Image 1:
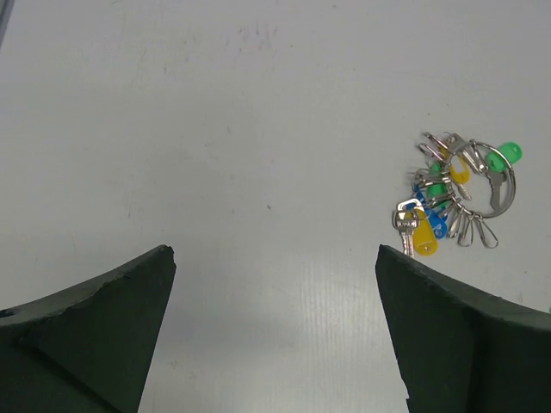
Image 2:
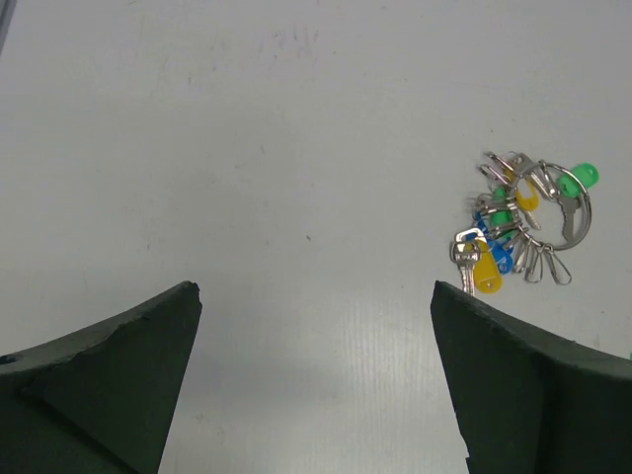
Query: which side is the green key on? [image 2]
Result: Right.
